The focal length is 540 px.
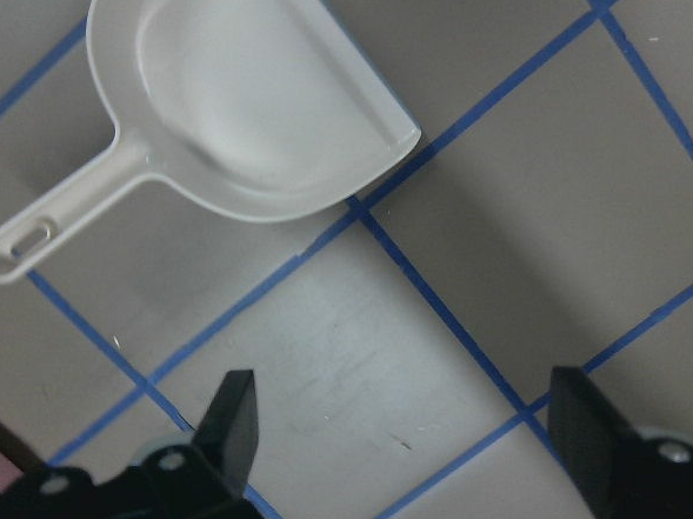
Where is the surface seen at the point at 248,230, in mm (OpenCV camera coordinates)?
(-78, -23, 436)

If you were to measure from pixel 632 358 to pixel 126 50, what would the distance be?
0.477 m

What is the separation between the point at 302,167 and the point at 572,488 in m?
0.361

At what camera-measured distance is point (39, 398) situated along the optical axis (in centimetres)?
44.7

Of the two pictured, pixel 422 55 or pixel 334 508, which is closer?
pixel 422 55

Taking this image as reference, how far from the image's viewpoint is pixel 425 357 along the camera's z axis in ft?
1.487

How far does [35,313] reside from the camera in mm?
438

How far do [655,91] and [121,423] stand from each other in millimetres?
513

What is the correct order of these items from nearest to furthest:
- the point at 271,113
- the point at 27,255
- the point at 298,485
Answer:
the point at 271,113 < the point at 27,255 < the point at 298,485

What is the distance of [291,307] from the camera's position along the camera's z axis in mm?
445

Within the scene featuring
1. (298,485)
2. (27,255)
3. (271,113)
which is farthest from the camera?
(298,485)

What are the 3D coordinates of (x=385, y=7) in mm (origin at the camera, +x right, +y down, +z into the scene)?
(30, -195, 423)

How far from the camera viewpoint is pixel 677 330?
456mm

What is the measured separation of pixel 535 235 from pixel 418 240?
9.7 centimetres

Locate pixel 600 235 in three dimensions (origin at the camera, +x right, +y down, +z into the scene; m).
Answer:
(0.210, -0.019, 0.446)

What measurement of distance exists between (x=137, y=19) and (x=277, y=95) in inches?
4.67

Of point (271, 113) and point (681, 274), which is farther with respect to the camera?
point (681, 274)

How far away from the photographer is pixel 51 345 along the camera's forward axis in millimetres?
442

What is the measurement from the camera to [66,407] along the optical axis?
44.9 cm

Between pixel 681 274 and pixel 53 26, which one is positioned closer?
pixel 53 26

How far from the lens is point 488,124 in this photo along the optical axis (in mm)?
434

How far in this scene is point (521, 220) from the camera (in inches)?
17.44

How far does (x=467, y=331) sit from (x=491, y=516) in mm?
168
